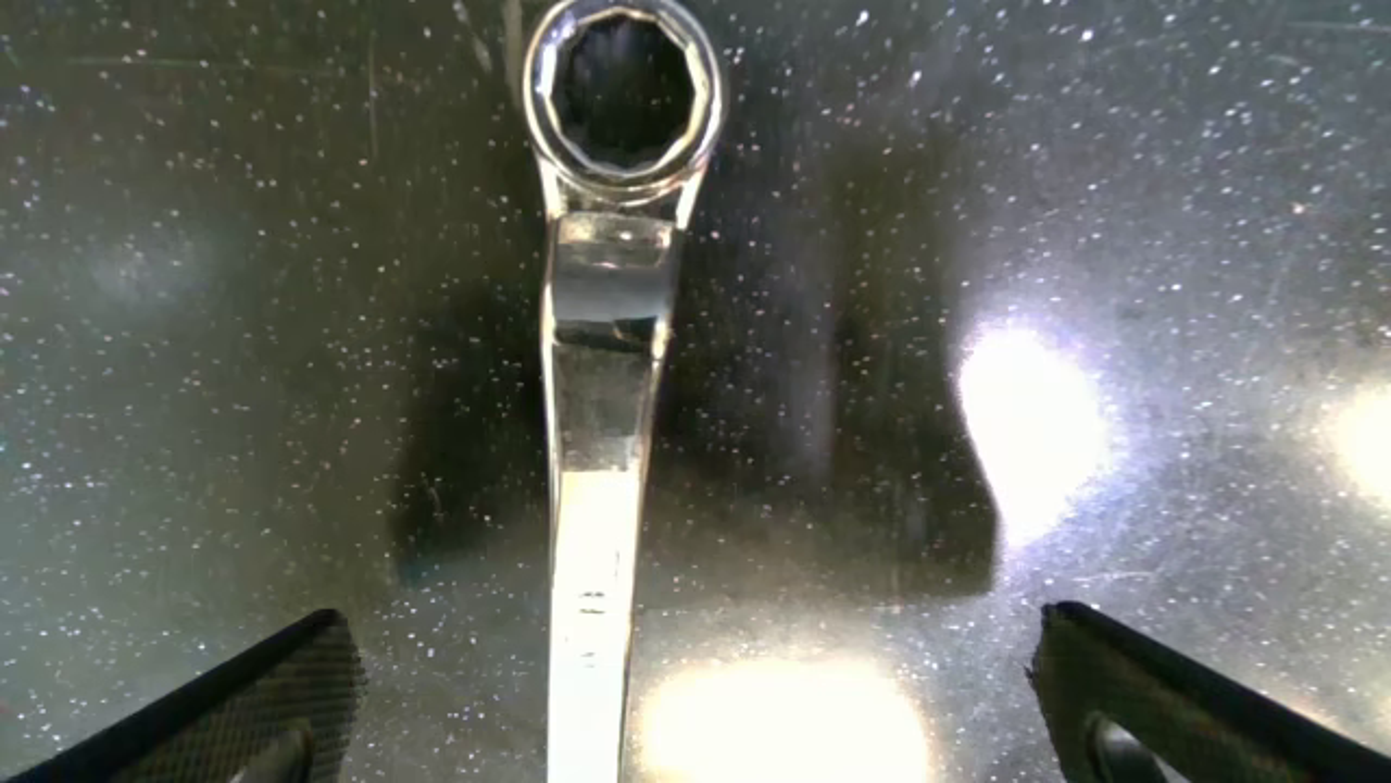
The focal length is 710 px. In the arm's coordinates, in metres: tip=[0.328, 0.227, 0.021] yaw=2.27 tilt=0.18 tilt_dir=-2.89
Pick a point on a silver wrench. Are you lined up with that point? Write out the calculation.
Silver wrench: at (598, 414)
Going straight down, the gripper lands at: (681, 601)
Offset right in the image ≈ -0.011 m
Offset up in the image ≈ 0.034 m
Image right, in the arm's axes = (cos(yaw), sin(yaw)) = (cos(2.27), sin(2.27)) = (-0.644, 0.765)
Image up, in the arm's axes = (-sin(yaw), cos(yaw)) = (-0.765, -0.644)
Move = offset right * image right + offset up * image up = -0.011 * (-0.644, 0.765) + 0.034 * (-0.765, -0.644) = (-0.019, -0.030) m
Goal = tip + move = (0.328, 0.227) + (-0.019, -0.030) = (0.309, 0.197) m
Distance to move = sqrt((-0.019)^2 + (-0.030)^2) = 0.036 m
Lined up (within 0.02 m)? 0.036 >= 0.02, so no
